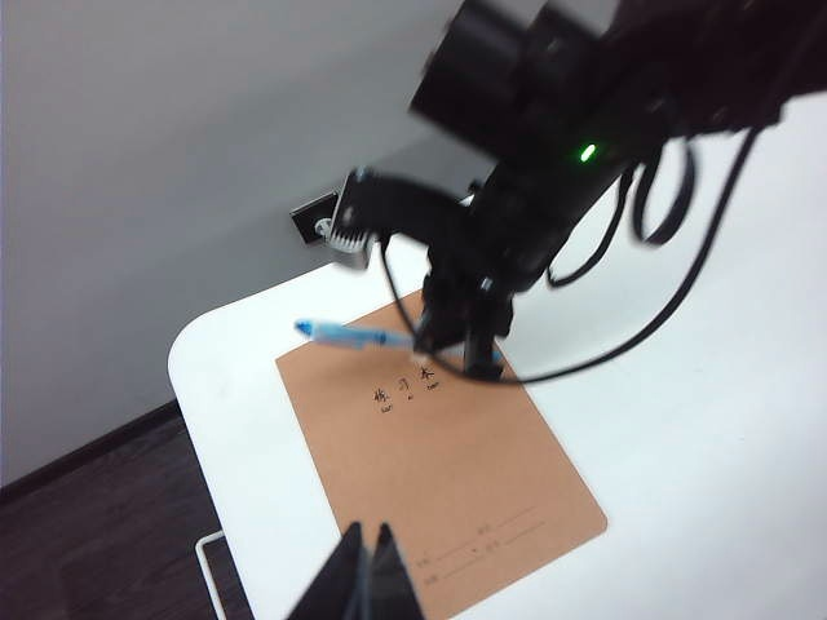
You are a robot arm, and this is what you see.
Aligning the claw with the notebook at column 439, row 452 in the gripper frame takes 19mm to the right and 242mm down.
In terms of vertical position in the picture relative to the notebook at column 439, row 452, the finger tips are further down.
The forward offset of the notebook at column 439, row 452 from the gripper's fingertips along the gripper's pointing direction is 285mm.
